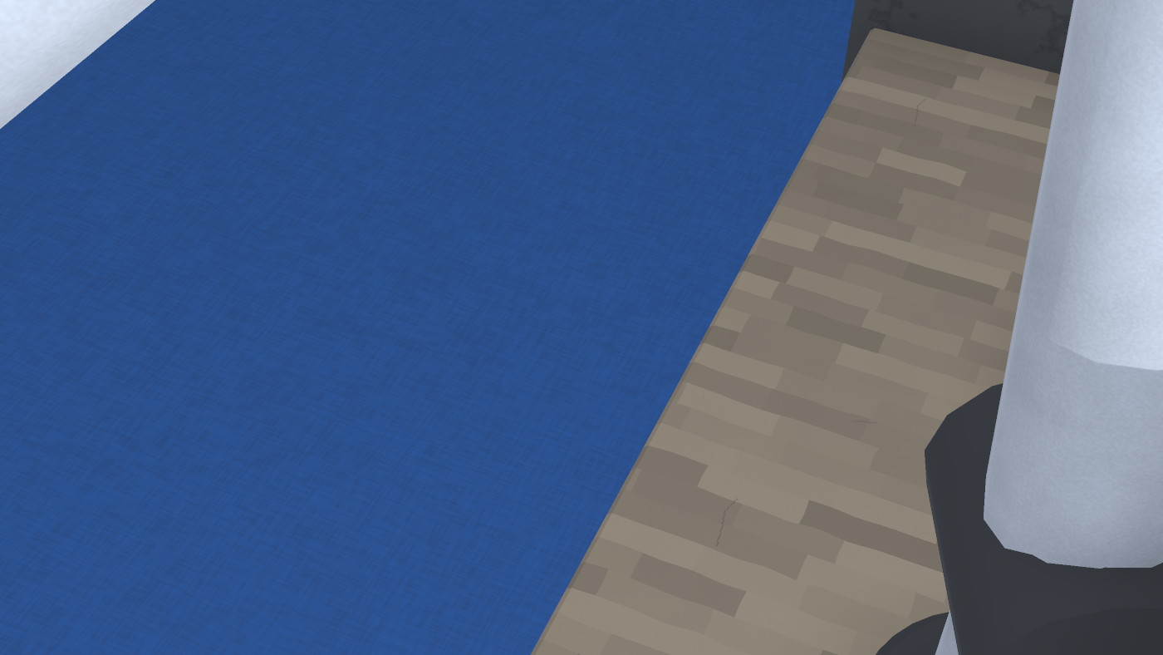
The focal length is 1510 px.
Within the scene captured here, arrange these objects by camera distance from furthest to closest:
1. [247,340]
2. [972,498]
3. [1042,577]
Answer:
[247,340] → [972,498] → [1042,577]

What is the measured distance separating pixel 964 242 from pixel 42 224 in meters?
1.64

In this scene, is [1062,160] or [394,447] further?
[394,447]

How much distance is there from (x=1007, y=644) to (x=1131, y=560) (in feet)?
0.11

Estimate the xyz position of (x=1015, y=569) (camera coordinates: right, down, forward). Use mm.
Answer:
(100, 56, 348)

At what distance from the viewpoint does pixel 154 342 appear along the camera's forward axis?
1.86 m

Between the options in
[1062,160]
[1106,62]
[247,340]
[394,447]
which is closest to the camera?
[1106,62]

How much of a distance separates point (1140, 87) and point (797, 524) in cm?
29.5

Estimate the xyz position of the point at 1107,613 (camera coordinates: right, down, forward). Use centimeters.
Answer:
(11.5, 6.3, 33.0)

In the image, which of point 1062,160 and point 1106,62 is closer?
point 1106,62

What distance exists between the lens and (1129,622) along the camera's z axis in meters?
0.33

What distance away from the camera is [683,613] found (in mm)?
500

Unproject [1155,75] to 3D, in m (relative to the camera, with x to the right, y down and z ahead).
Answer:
(0.095, -0.042, 0.249)

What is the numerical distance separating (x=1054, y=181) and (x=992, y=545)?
0.11 m

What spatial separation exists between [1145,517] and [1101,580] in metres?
0.02

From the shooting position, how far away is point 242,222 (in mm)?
2023

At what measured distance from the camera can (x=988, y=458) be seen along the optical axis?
0.37 m

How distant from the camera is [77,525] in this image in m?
1.66

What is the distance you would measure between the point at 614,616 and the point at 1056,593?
7.54 inches

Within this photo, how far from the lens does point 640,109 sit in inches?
87.09

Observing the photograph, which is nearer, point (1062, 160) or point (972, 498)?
point (1062, 160)

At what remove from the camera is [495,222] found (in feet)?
6.66

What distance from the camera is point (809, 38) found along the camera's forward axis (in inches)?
92.36
